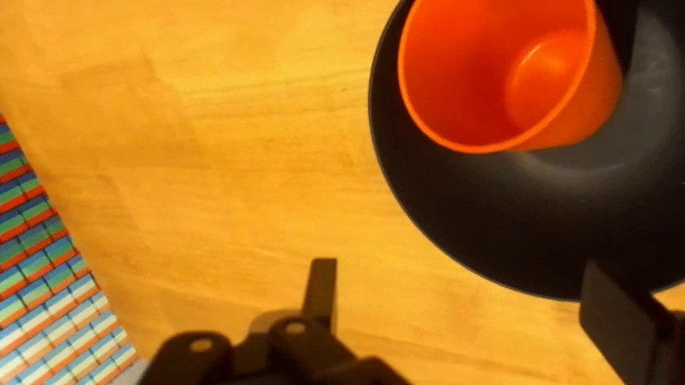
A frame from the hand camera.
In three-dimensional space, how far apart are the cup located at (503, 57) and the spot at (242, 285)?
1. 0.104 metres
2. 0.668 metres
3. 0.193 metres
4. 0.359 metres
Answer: 4
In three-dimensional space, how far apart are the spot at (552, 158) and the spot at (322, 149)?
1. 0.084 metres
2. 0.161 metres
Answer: 2
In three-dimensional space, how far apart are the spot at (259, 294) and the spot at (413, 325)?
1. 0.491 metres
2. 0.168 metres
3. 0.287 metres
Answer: 2
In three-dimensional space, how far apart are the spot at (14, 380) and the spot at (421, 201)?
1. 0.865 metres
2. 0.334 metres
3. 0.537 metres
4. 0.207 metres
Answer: 1
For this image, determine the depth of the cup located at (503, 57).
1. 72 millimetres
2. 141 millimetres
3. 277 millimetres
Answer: 3
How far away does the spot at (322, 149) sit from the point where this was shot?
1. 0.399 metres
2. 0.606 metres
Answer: 1
